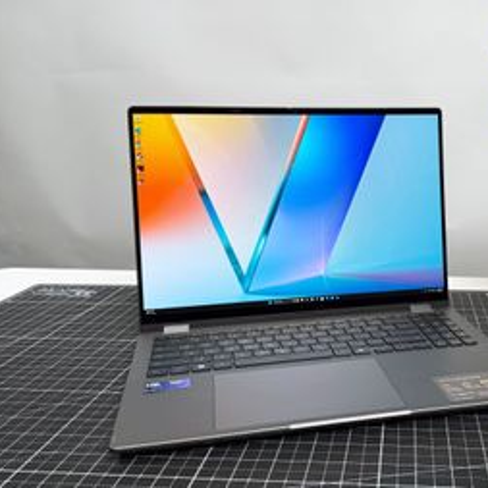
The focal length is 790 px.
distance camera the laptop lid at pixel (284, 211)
86.7 cm.
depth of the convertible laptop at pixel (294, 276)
87.2 cm.
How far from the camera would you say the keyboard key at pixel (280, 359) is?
76.2 cm.
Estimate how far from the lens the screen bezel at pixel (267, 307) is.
86.3 cm.
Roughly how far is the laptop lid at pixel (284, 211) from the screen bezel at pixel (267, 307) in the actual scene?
10.8 cm.
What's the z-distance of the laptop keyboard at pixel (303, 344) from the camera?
79.8 cm.
